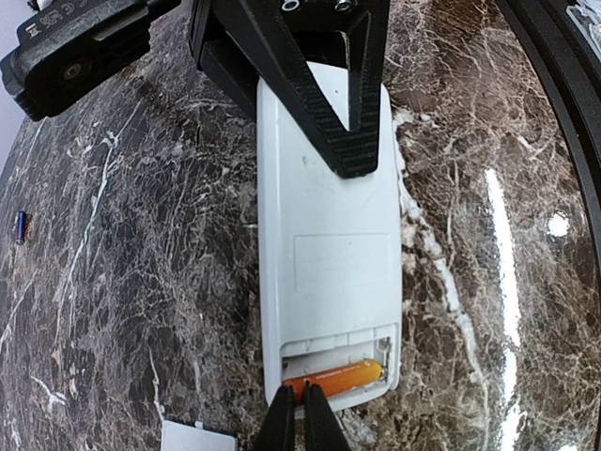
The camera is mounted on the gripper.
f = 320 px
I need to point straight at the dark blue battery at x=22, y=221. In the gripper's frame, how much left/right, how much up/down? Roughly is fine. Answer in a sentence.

In the gripper's own frame, pointing the fingers straight at the dark blue battery at x=22, y=221 calls for a shift of 32 cm to the left and 2 cm down.

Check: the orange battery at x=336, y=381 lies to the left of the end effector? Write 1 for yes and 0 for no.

0

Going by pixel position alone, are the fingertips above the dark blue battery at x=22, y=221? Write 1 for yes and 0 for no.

0.

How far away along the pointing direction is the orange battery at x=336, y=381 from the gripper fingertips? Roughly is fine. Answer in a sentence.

Along the gripper's pointing direction, the orange battery at x=336, y=381 lies ahead of the fingertips by 1 cm.

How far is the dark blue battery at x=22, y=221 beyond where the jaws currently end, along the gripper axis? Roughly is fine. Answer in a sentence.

Moving straight along its axis, the tool tip reaches the level of the dark blue battery at x=22, y=221 after 20 cm.

